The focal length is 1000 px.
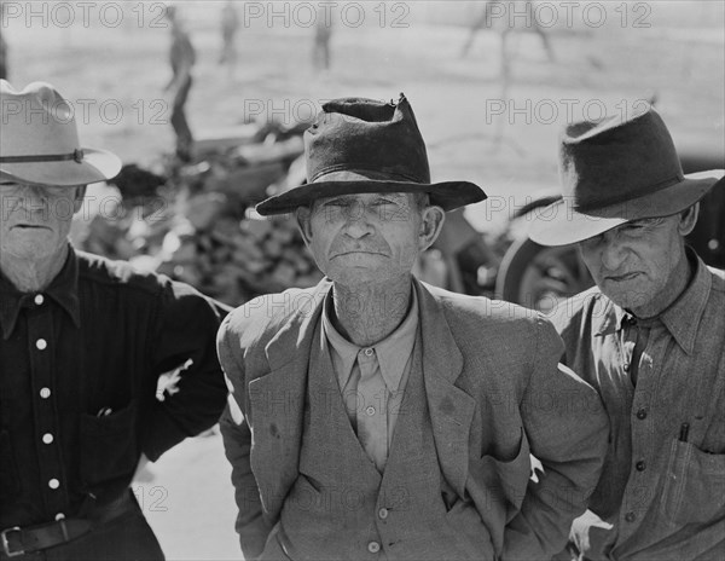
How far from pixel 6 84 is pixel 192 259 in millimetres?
4027

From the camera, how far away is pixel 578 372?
2.51 m

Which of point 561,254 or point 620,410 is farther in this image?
point 561,254

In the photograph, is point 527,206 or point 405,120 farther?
point 527,206

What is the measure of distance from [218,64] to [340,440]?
17.5 metres

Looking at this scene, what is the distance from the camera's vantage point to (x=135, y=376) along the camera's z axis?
2.76 metres

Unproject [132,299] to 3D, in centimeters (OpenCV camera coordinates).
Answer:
(-63, 5, 275)

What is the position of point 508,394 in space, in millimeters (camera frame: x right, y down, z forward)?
(325, 255, 2225)

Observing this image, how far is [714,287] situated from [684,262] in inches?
3.7

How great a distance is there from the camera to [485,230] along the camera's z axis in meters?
7.79

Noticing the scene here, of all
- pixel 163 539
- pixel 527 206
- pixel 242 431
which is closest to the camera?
pixel 242 431

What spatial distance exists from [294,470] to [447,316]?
0.50 meters

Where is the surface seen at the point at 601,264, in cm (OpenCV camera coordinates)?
(57, -4, 240)

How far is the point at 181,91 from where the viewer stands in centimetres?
1134

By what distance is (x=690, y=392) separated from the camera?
2.35 metres

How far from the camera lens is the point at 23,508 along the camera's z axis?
2.63m

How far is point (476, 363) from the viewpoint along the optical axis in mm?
2236

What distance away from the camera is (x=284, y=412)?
2268 millimetres

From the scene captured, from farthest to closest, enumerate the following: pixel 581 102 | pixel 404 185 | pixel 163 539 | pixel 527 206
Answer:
1. pixel 581 102
2. pixel 527 206
3. pixel 163 539
4. pixel 404 185

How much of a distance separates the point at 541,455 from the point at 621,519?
0.26 meters

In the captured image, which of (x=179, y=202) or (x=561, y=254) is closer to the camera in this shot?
(x=561, y=254)

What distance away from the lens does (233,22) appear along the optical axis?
1759cm

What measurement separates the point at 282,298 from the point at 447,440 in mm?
542
